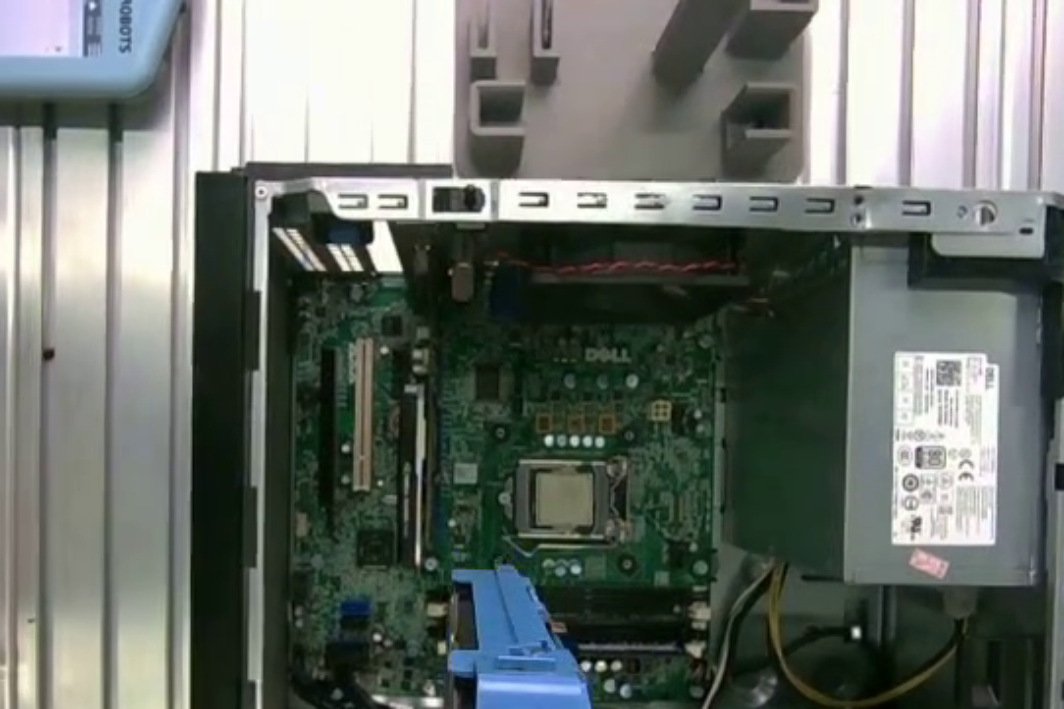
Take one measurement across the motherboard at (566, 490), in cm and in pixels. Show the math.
Physical span ≈ 24.6 cm
Opposite edges: (296, 484), (714, 494)
Apparent span = √((714 − 296)² + (494 − 484)²) = 418 px
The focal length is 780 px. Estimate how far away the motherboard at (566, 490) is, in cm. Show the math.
Depth = focal length × physical span / apparent span = 780 × 24.6 / 418 = 45.9 cm
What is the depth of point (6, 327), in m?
0.475
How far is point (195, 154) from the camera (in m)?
0.471
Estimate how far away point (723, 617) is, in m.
0.465
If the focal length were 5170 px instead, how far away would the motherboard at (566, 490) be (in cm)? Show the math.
Depth = focal length × physical span / apparent span = 5170 × 24.6 / 418 = 304.3 cm
